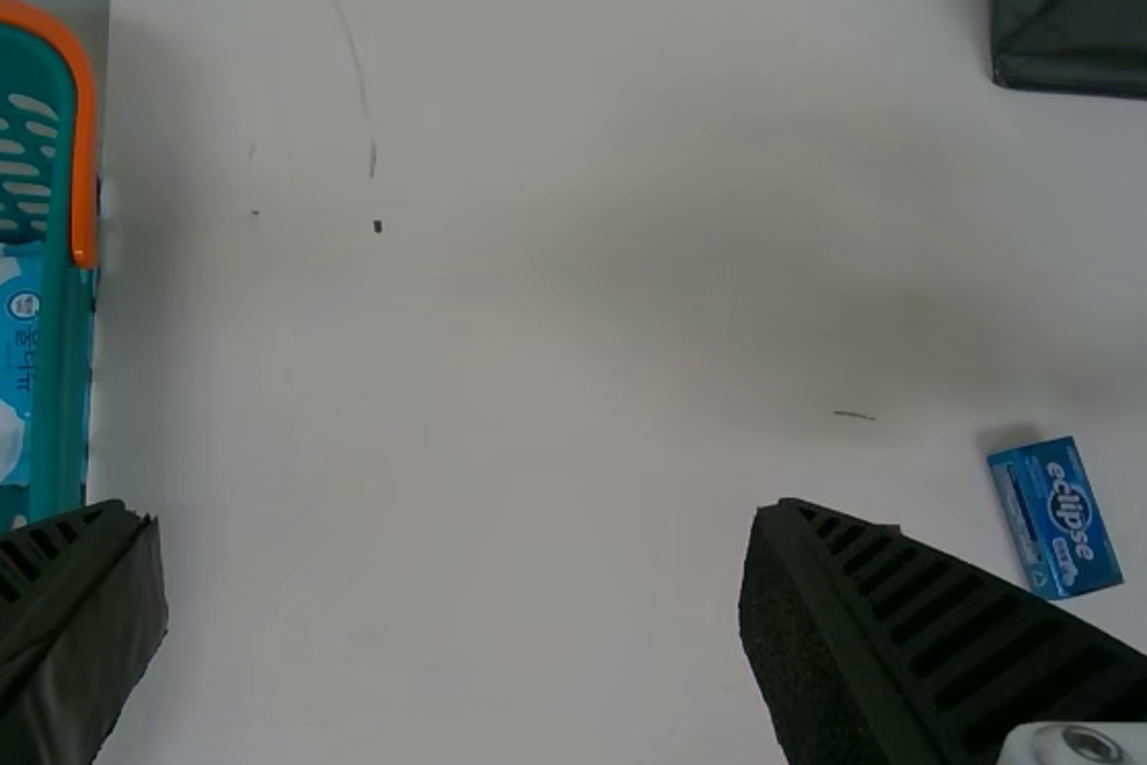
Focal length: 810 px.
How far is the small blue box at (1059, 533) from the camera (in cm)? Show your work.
Real span ≈ 7.3 cm
Edges: (1029, 446), (1080, 592)
Span in pixels = √((1080 − 1029)² + (592 − 446)²) = 155 px
Distance = focal length × real span / span in pixels = 810 × 7.3 / 155 = 38.1 cm
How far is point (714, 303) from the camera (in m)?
0.41
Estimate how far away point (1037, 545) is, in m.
0.39
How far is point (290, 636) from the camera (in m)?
0.35
